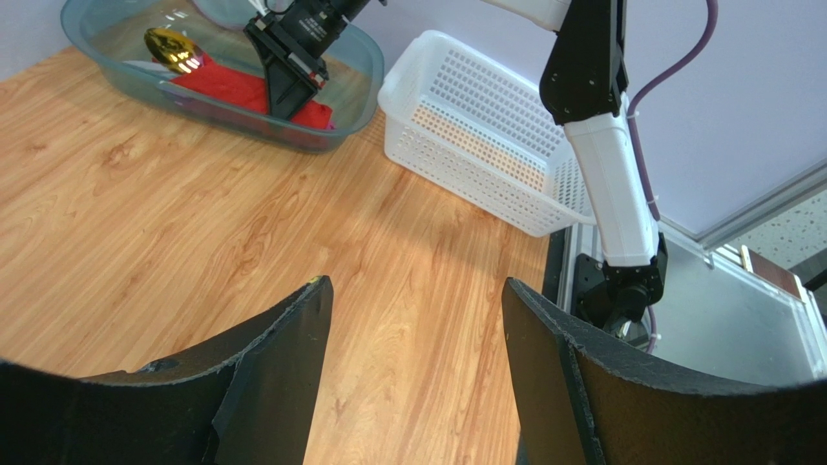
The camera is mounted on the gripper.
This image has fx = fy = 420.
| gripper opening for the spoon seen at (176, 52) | 4 cm |
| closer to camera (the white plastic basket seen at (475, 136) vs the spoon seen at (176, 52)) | The spoon |
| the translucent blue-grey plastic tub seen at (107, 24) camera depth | 55 cm |
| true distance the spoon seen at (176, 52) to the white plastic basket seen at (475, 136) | 46 cm |
